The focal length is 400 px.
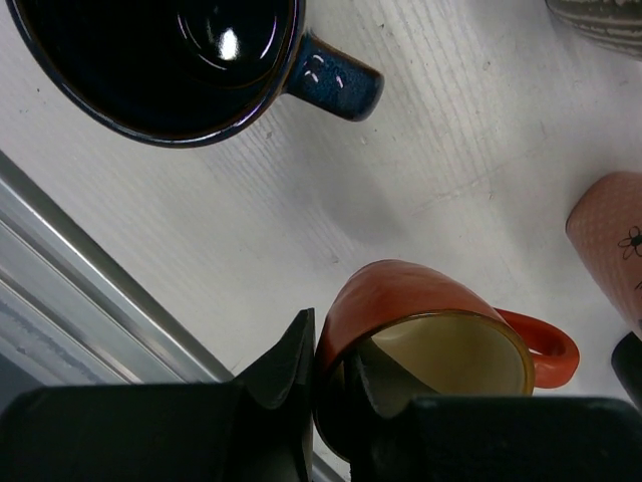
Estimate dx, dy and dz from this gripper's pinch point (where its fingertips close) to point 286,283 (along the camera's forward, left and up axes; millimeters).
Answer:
(62, 21, -2)

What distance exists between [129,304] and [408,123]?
17.0 centimetres

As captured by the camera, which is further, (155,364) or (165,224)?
(155,364)

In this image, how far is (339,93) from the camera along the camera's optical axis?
0.098 meters

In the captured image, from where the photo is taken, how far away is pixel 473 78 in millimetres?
162

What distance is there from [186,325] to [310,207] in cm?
10.3

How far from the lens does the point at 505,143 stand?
0.176 meters

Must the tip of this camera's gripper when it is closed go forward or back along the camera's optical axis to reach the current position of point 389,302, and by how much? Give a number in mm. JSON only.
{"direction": "back", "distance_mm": 40}

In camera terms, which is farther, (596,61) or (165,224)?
(165,224)

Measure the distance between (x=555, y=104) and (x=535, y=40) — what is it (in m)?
0.029

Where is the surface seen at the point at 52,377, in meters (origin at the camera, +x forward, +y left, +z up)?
(0.234, 0.166, -0.078)

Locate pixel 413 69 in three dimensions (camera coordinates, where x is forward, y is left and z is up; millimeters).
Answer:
(160, -34, 72)

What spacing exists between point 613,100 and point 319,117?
127mm

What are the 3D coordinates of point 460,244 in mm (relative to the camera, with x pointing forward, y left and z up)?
(202, -68, 1)

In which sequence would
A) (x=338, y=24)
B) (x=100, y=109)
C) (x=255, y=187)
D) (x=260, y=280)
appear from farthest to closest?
(x=260, y=280), (x=255, y=187), (x=338, y=24), (x=100, y=109)

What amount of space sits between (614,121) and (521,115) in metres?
0.042

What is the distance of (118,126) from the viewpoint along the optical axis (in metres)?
0.092

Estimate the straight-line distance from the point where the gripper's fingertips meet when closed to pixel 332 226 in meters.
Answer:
0.054

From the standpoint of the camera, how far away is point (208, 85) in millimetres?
140

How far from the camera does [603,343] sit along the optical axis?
24.0 cm

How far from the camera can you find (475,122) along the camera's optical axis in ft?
0.562

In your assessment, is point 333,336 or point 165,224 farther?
point 165,224

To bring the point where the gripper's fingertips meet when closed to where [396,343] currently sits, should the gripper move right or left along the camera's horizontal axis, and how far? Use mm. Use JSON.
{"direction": "right", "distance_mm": 27}

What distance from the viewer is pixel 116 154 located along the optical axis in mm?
174

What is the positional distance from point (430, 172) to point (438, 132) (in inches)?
0.73

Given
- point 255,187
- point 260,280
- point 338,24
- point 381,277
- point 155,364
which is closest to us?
point 381,277

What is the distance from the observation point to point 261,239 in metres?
0.198
